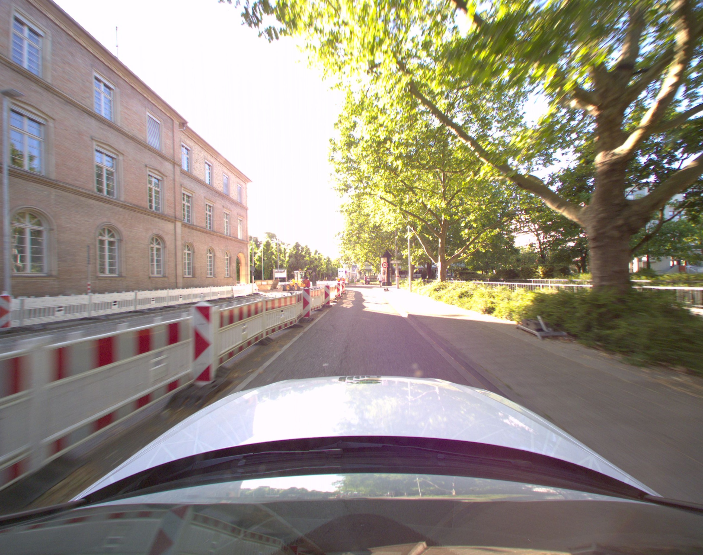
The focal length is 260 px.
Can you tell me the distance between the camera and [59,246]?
11773 mm

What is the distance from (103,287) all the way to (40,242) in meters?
3.05

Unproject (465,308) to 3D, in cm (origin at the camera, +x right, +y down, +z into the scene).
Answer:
(446, 132, 1078)

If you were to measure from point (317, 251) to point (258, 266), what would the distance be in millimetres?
22560

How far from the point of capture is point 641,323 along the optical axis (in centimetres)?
427

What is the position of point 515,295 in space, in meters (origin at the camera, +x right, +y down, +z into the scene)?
(5.13, 0.63, 8.47)

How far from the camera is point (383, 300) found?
17702 millimetres

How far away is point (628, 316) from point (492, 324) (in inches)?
114

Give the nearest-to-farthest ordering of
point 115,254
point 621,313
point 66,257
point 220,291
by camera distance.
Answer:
point 621,313
point 66,257
point 115,254
point 220,291

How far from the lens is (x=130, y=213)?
15511mm

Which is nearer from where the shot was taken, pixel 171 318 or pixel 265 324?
pixel 265 324

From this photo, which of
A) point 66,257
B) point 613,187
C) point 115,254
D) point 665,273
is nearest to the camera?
point 613,187

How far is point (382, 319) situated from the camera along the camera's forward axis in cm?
980

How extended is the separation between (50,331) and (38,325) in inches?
15.0

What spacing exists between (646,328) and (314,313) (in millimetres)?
9814

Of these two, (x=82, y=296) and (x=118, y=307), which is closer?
(x=82, y=296)

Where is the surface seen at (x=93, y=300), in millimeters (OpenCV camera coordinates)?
(-11150, 1021, 11173)

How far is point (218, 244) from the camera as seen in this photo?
2534 cm

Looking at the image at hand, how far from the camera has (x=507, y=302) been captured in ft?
27.3

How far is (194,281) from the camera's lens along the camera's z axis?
71.0 ft

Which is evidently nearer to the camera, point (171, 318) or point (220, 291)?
point (171, 318)

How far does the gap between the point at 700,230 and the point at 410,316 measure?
40.2 m

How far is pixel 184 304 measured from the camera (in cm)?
1718
